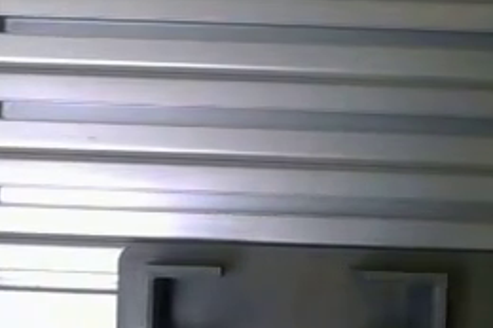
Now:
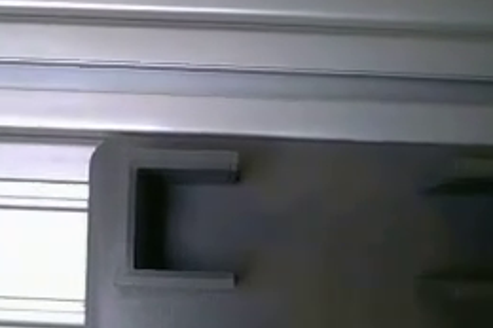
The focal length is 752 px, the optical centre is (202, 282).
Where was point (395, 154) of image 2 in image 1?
[332, 254]
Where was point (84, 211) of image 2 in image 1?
[114, 293]
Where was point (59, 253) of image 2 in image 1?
[95, 321]
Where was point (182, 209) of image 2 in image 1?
[183, 294]
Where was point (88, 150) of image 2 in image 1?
[115, 251]
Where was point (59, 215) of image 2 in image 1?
[95, 295]
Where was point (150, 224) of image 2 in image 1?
[161, 308]
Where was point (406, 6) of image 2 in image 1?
[341, 148]
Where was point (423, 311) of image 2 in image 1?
out of view
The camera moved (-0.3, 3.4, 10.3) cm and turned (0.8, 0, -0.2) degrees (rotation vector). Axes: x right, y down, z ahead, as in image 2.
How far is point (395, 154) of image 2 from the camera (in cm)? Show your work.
In image 1: (332, 254)
Lens distortion: small
Corrected for the turn = (332, 254) rotated by (-0.8, 0, 0.2) degrees = (332, 265)
Parallax in y = 265 - 154 = 111 px
Pixels from centre = 265 - 282 = -17 px
Depth = (focal length * move down - pixels from centre * move ahead) / parallax = (752 * 3.4 - (-17) * 10.3) / 111 = (2556.8 - (-175.1)) / 111 = 2731.9 / 111 = 24.6 cm
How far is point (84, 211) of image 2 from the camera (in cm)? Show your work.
In image 1: (114, 293)
Lens distortion: small
Corrected for the turn = (114, 293) rotated by (-0.8, 0, 0.2) degrees = (114, 303)
Parallax in y = 303 - 211 = 92 px
Pixels from centre = 303 - 282 = 21 px
Depth = (focal length * move down - pixels from centre * move ahead) / parallax = (752 * 3.4 - 21 * 10.3) / 92 = (2556.8 - 216.3) / 92 = 2340.5 / 92 = 25.4 cm
